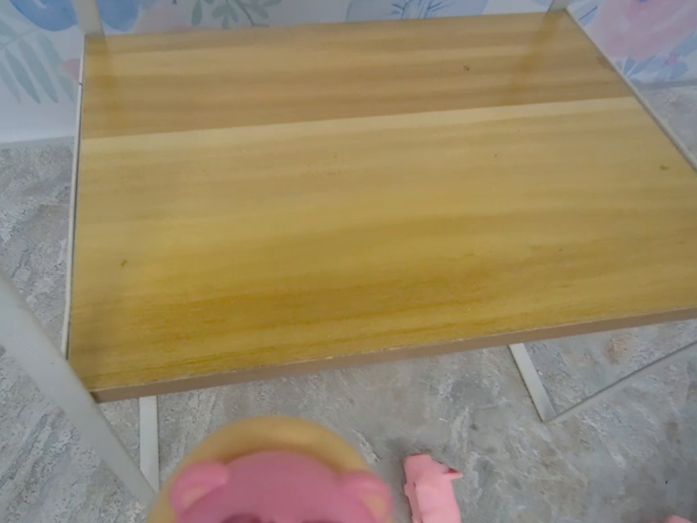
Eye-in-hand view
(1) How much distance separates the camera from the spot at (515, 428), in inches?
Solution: 13.3 in
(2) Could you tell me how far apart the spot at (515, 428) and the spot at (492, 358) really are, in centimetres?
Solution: 5.2 cm
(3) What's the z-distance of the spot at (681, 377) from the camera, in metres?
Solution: 0.393 m
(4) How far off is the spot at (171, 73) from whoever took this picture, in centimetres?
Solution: 23.4 cm
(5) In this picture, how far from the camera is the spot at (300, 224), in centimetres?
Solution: 19.4 cm
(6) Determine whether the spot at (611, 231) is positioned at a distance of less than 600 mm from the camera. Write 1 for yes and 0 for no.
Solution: 1
